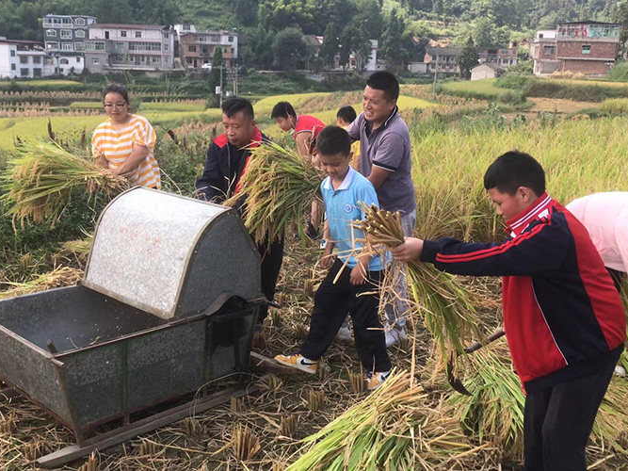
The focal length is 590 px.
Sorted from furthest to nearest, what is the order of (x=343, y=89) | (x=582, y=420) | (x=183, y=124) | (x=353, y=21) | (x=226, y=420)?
1. (x=353, y=21)
2. (x=343, y=89)
3. (x=183, y=124)
4. (x=226, y=420)
5. (x=582, y=420)

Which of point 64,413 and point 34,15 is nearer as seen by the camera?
point 64,413

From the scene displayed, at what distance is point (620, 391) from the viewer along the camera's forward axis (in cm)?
338

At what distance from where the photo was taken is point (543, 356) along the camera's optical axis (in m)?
2.21

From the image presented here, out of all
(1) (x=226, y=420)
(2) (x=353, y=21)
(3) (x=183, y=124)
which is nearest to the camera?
(1) (x=226, y=420)

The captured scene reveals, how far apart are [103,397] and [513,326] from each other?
6.57 feet

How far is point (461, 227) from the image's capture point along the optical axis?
559cm

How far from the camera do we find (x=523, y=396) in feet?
10.3

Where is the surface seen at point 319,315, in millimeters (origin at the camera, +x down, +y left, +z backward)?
(496, -35, -3699)

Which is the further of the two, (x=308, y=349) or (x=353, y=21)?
(x=353, y=21)

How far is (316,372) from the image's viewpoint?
12.6ft

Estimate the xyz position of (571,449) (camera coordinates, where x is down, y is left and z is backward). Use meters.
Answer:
(0.80, -0.96, -2.23)

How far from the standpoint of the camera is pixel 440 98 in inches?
1279

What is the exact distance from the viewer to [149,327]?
364cm

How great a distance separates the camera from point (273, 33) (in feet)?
218

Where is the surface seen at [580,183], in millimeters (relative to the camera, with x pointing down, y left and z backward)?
(-465, -2371, -5330)

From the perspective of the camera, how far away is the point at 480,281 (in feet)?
17.2

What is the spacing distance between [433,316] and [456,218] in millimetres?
2984

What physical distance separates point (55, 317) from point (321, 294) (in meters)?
1.65

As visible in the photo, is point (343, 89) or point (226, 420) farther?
point (343, 89)

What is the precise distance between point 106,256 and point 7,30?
63.2 m

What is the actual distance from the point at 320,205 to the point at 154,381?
5.25ft

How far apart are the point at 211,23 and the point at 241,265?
79.2 metres
